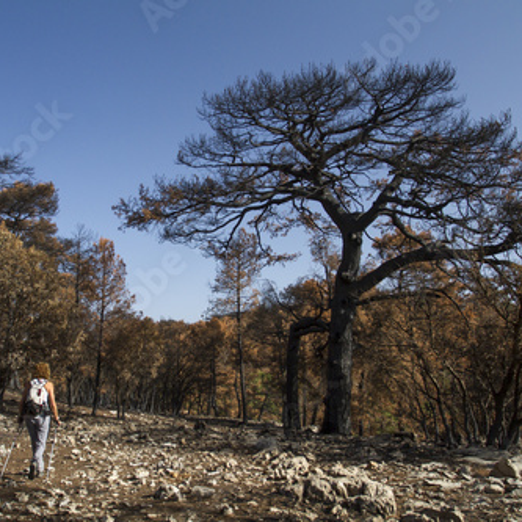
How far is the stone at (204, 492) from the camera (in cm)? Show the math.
Edge pixels: (190, 490), (215, 492)
Physical size ≈ 27.5 cm
Size in pixels = √((215 − 190)² + (492 − 490)²) = 25 px
Focal length ≈ 450 px
Depth = focal length × physical size ÷ size in pixels = 450 × 27.5 ÷ 25 = 495.0 cm
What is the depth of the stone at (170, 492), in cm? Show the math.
Edge pixels: (153, 494), (182, 495)
Physical size ≈ 31.3 cm
Size in pixels = √((182 − 153)² + (495 − 494)²) = 29 px
Depth = focal length × physical size ÷ size in pixels = 450 × 31.3 ÷ 29 = 485.7 cm
